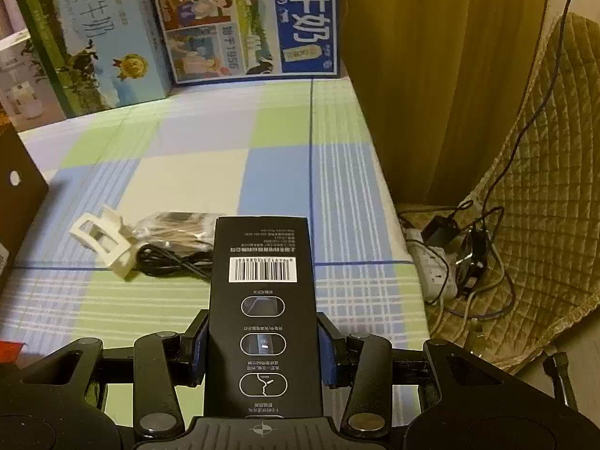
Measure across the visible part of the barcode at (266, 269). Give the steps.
Physical size ≈ 2.5 cm
Opposite edges: (229, 269), (296, 269)
Size in pixels = 296 - 229 = 67 px
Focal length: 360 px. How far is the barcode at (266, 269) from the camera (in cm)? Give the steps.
Depth = focal length · physical size / size in pixels = 360 · 2.5 / 67 = 13.4 cm
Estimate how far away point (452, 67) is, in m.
0.597
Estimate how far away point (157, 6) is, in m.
0.459
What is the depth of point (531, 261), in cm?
56.5
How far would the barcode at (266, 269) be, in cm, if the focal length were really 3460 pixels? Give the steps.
Depth = focal length · physical size / size in pixels = 3460 · 2.5 / 67 = 129.1 cm
